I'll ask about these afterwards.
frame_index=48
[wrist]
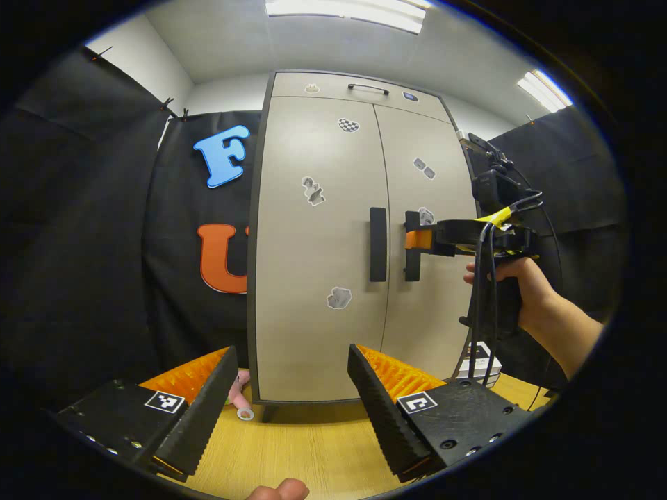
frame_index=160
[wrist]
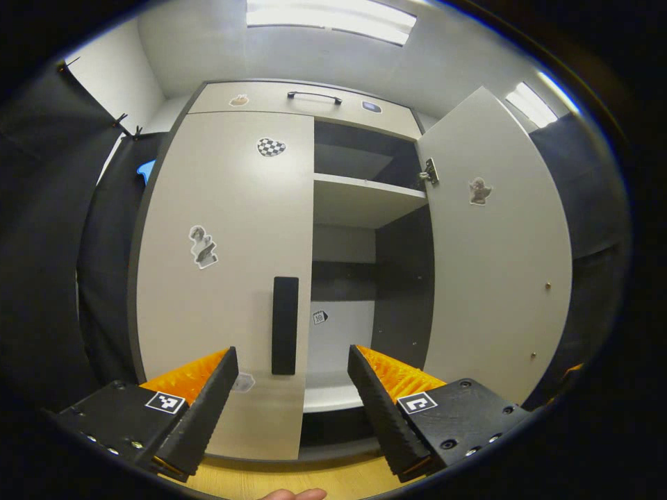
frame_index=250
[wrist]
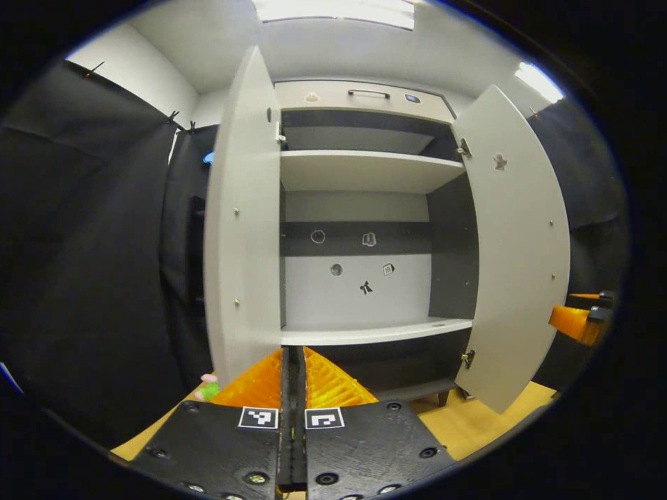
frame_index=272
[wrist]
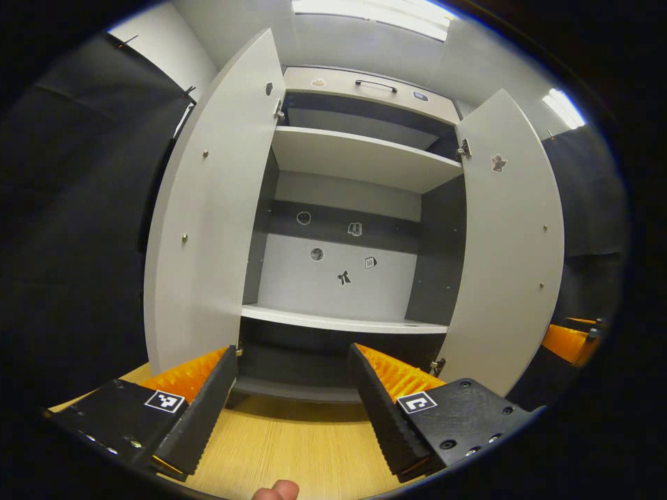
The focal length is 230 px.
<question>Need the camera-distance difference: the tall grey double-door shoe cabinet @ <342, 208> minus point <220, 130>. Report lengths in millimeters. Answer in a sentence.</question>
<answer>The camera's distance to the tall grey double-door shoe cabinet @ <342, 208> is greater than its distance to point <220, 130> by 481 mm.</answer>
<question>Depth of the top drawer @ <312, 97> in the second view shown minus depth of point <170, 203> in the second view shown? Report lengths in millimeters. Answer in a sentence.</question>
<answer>The depth of the top drawer @ <312, 97> in the second view shown exceeds that of point <170, 203> in the second view shown by 108 mm.</answer>
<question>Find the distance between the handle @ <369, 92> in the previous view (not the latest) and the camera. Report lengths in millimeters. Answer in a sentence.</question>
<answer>Looking through the camera, the handle @ <369, 92> in the previous view (not the latest) is about 426 mm away.</answer>
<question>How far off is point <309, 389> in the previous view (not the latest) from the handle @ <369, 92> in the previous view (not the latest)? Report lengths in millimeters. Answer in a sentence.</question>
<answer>The distance of the handle @ <369, 92> in the previous view (not the latest) from point <309, 389> in the previous view (not the latest) is about 637 mm.</answer>
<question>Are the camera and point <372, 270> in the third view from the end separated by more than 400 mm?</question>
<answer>yes</answer>
